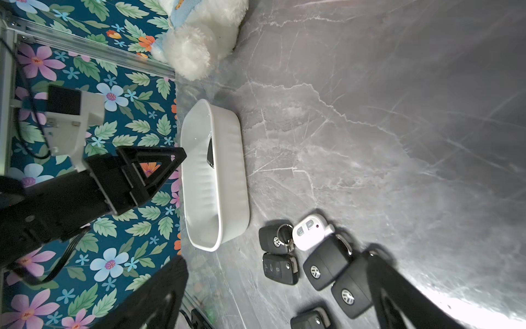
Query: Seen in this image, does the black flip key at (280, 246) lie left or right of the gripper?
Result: Right.
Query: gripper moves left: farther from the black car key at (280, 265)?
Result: Yes.
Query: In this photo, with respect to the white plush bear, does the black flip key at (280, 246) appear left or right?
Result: Right.
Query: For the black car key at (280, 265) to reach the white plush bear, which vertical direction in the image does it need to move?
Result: Up.
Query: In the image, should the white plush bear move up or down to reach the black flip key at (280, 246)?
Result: Down.
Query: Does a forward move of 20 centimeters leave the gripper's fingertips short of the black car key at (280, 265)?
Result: No.
